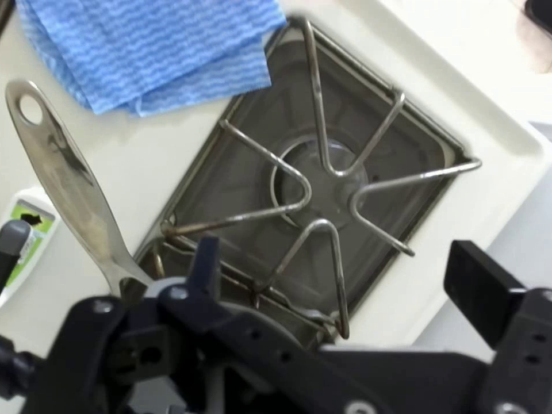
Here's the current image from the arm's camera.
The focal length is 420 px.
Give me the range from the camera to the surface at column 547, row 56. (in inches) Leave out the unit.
53.9

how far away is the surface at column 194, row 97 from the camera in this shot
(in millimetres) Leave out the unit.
343

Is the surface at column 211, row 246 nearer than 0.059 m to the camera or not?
no

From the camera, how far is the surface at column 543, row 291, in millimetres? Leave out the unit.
123

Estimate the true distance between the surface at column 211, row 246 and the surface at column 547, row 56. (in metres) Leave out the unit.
1.576

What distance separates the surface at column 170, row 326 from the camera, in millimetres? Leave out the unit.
108

